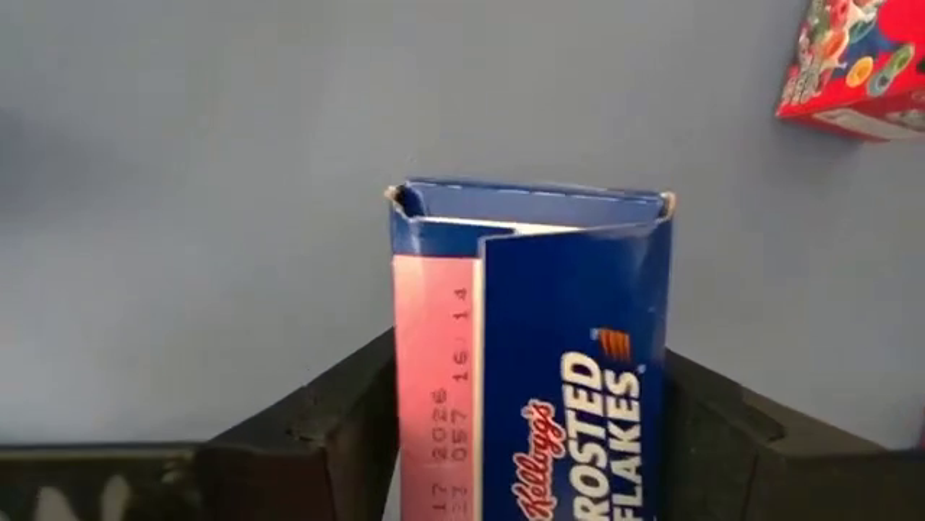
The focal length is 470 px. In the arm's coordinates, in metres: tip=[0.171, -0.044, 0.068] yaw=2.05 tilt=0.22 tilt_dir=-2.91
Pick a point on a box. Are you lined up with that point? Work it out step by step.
Box: at (531, 265)
Where the gripper would land: (509, 346)
Offset right in the picture ≈ -0.003 m
Offset up in the picture ≈ 0.025 m
Picture right, in the arm's axes = (cos(yaw), sin(yaw)) = (cos(2.05), sin(2.05)) = (-0.461, 0.887)
Picture up, in the arm's axes = (-sin(yaw), cos(yaw)) = (-0.887, -0.461)
Move = offset right × picture right + offset up × picture up = -0.003 × (-0.461, 0.887) + 0.025 × (-0.887, -0.461) = (-0.021, -0.014) m
New position = tip + move = (0.171, -0.044) + (-0.021, -0.014) = (0.150, -0.058) m
Length of the move = √((-0.021)² + (-0.014)²) = 0.025 m
Lined up (within 0.02 m)? 0.025 ≥ 0.02, so no
